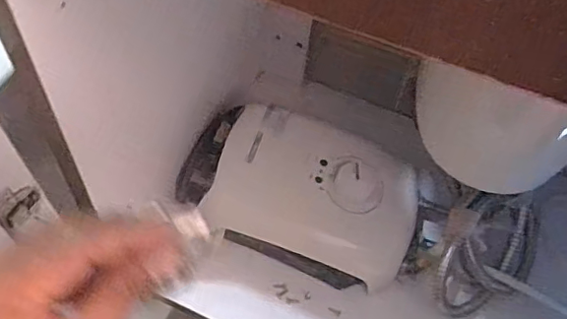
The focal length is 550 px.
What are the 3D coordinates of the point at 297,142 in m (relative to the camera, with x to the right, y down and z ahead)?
(0.016, -0.020, 0.635)

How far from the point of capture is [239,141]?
62.3 centimetres

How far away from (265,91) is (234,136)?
163mm

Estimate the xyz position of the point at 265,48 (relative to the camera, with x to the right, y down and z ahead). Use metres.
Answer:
(-0.025, -0.151, 0.756)

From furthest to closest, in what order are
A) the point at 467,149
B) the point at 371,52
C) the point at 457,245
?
the point at 371,52 → the point at 457,245 → the point at 467,149

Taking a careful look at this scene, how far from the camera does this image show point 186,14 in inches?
28.08

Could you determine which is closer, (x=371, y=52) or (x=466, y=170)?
(x=466, y=170)

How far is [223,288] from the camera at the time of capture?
627 mm

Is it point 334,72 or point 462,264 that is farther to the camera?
point 334,72

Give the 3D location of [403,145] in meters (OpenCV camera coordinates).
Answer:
(0.156, -0.019, 0.720)

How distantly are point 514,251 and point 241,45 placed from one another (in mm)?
429

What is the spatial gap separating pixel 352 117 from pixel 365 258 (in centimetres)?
20.9

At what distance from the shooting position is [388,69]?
717 millimetres

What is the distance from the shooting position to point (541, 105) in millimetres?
437

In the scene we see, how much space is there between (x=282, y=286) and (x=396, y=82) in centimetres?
29.7

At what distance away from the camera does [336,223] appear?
0.62 m

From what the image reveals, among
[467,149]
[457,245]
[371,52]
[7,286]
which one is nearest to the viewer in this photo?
[7,286]

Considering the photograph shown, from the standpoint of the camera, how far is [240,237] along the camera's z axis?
632mm

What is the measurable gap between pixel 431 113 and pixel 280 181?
0.18 metres

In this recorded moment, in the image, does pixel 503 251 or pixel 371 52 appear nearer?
pixel 503 251

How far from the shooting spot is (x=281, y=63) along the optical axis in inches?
30.01

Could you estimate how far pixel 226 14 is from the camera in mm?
730

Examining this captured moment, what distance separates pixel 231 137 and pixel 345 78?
20.0cm
